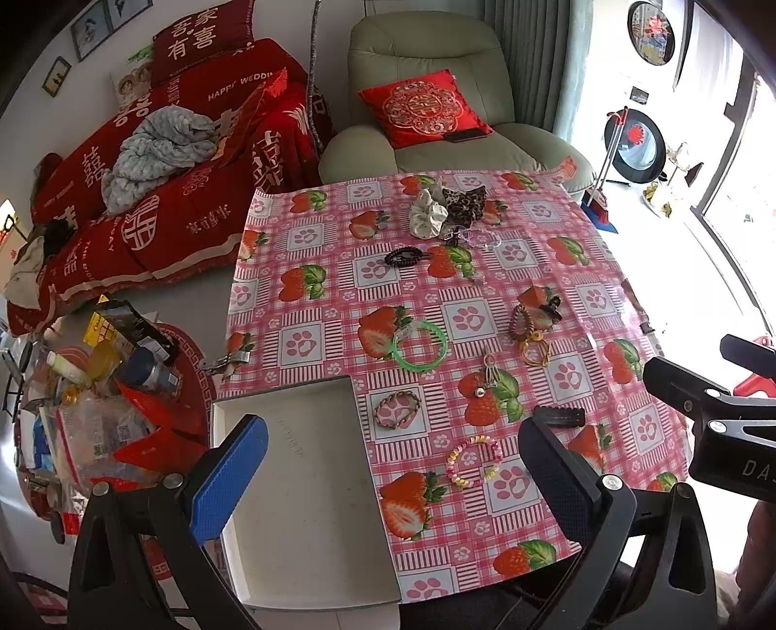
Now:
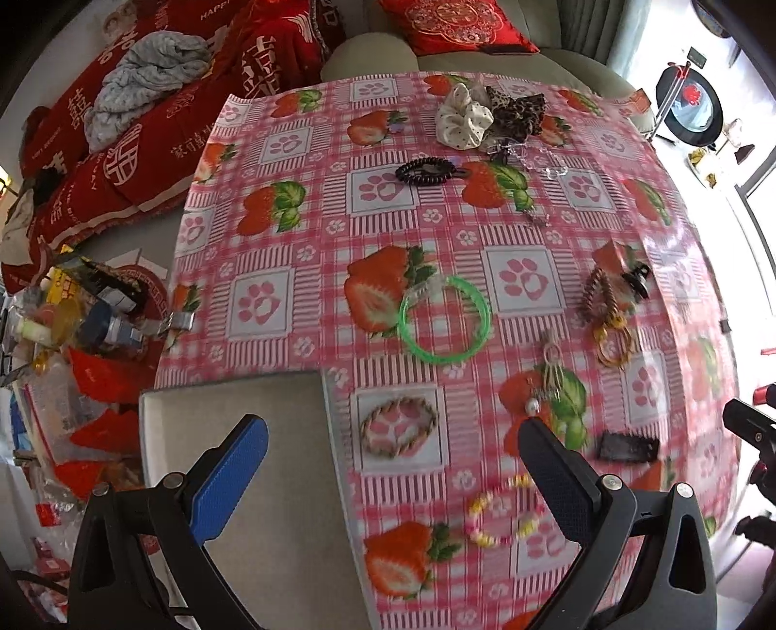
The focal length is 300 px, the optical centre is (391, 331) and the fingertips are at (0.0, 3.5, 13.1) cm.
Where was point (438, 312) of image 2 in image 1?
[416, 343]
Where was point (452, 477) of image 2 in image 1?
[433, 439]
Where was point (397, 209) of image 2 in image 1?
[387, 283]
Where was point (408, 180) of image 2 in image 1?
[393, 263]
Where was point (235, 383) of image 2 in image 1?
[292, 388]
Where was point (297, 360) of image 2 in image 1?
[330, 377]
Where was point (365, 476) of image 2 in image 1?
[378, 444]
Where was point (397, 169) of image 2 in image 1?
[385, 256]
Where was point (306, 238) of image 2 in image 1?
[330, 303]
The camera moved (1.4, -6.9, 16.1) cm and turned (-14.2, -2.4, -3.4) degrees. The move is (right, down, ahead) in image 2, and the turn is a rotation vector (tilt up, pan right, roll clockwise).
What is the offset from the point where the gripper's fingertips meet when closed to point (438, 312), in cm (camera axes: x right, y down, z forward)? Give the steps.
Match in image 1: (416, 343)
Lens distortion: small
Corrected for the turn = (416, 343) rotated by (14.2, 2.4, 3.4) degrees = (431, 270)
Parallax in y = 270 - 312 = -42 px
Pixels from centre = 270 - 331 = -61 px
Depth = (focal length * move down - pixels from centre * move ahead) / parallax = (300 * (-6.9) - (-61) * 16.1) / (-42) = (-2070 - (-982.1)) / (-42) = -1087.9 / (-42) = 25.9 cm
Right of the camera = (x - centre x) * depth / focal length = (438 - 391) * 25.9 / 300 = 4.1 cm
Down from the camera = (y - centre y) * depth / focal length = (312 - 331) * 25.9 / 300 = -1.6 cm
Offset = (right, down, depth) - fingertips = (4.1, -1.6, 25.9) - (0.0, 3.5, 13.1) = (4.1, -5.1, 12.8) cm
If I closed now, would that point be between the fingertips? no
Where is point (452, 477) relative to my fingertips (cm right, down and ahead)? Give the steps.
Match in image 1: (433, 439)
Lens distortion: noticeable, but triangulation still works here
Corrected for the turn = (433, 439) rotated by (14.2, 2.4, 3.4) degrees = (439, 363)
Parallax in y = 363 - 477 = -114 px
Pixels from centre = 363 - 331 = 32 px
Depth = (focal length * move down - pixels from centre * move ahead) / parallax = (300 * (-6.9) - 32 * 16.1) / (-114) = (-2070 - 515.2) / (-114) = -2585.2 / (-114) = 22.7 cm
Right of the camera ≈ 5.1 cm
Down from the camera ≈ 12.3 cm
Offset = (right, down, depth) - fingertips = (5.1, 12.3, 22.7) - (0.0, 3.5, 13.1) = (5.1, 8.8, 9.6) cm
If I closed now, would that point be between the fingertips? no
